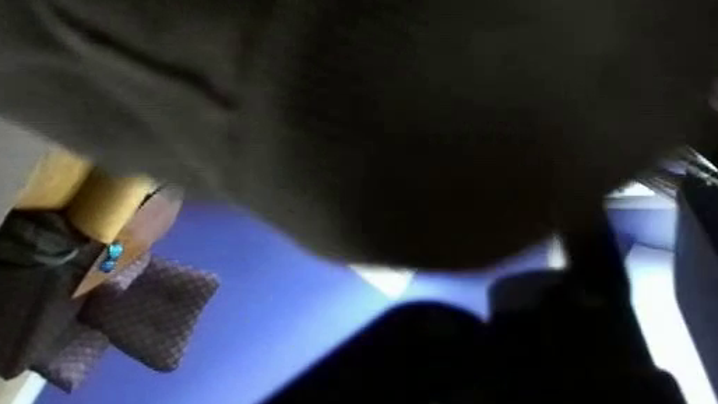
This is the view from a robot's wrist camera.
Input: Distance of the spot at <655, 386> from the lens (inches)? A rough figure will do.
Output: Roughly 4 in.
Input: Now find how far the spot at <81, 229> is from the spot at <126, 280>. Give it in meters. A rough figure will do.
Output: I get 0.96 m.
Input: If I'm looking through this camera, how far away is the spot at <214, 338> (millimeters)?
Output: Its depth is about 4768 mm.
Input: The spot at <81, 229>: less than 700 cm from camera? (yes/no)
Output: Yes.
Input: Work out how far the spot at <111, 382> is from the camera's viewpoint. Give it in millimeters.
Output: Maybe 4989 mm.
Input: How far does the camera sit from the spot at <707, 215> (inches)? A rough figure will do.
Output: Depth: 6 in.
